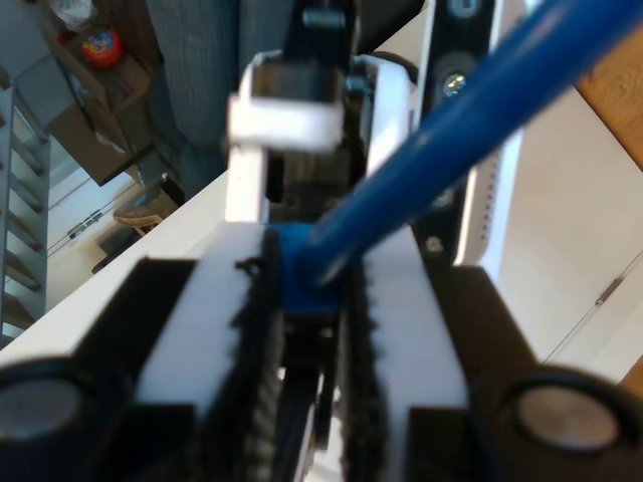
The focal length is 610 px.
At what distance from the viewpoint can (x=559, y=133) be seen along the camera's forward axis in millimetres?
1461

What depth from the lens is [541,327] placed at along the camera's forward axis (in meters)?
1.235

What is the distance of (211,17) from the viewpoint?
106.5 centimetres

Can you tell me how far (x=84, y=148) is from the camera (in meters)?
3.234

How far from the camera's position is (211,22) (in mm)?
1075

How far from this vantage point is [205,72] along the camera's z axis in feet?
3.844

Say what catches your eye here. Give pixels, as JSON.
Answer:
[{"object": "cable", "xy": [473, 111]}]

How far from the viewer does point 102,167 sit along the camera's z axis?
3241mm
